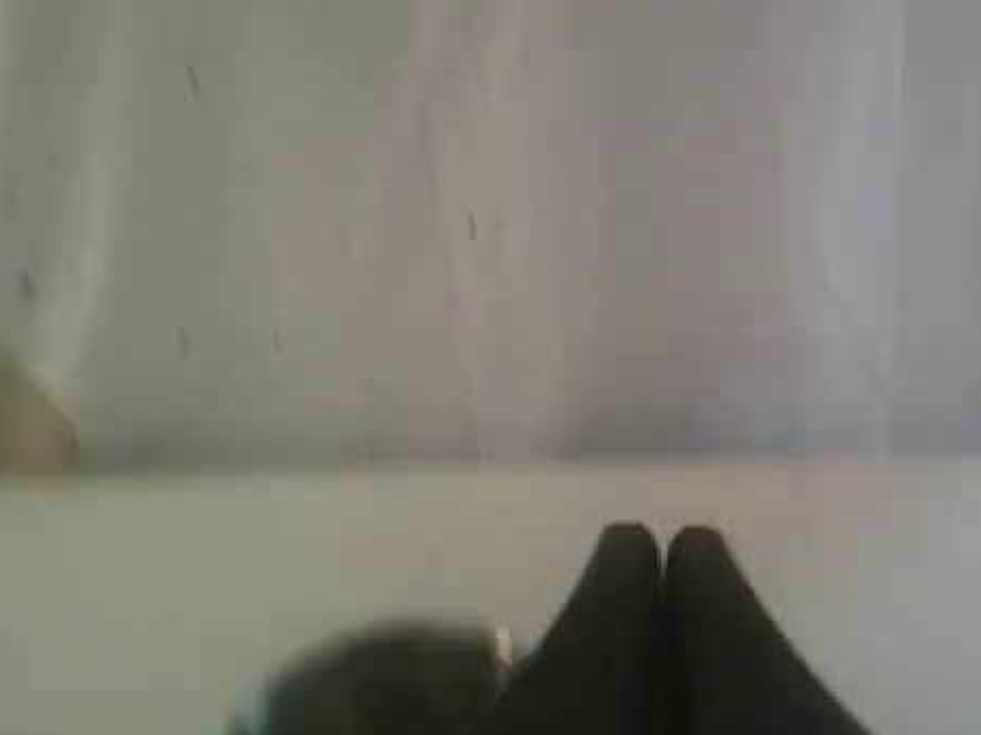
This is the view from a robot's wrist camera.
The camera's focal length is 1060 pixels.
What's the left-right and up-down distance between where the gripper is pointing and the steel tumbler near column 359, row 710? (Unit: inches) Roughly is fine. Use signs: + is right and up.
[-4, -7]
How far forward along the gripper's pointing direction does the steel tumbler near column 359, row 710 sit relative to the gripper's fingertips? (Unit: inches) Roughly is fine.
8
